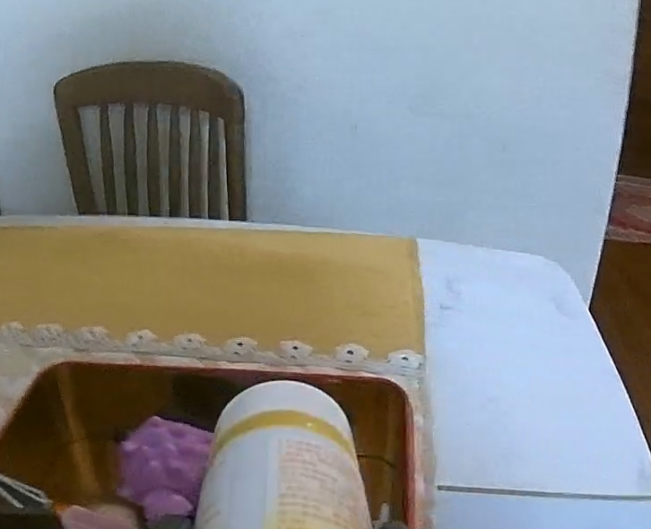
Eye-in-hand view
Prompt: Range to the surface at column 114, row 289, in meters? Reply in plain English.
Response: Seen from the camera, the surface at column 114, row 289 lies at a depth of 0.49 m.

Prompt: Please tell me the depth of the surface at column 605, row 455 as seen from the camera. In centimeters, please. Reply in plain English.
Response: The surface at column 605, row 455 has a depth from the camera of 34 cm.

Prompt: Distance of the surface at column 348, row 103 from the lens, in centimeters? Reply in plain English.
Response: The surface at column 348, row 103 appears at a camera distance of 120 cm.

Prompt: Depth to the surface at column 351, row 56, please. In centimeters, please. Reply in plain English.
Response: The range from the camera to the surface at column 351, row 56 is 116 cm.

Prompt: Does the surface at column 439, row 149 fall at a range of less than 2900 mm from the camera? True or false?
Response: True

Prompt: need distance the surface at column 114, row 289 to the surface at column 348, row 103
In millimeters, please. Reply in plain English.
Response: The distance from the surface at column 114, row 289 to the surface at column 348, row 103 is 803 mm.

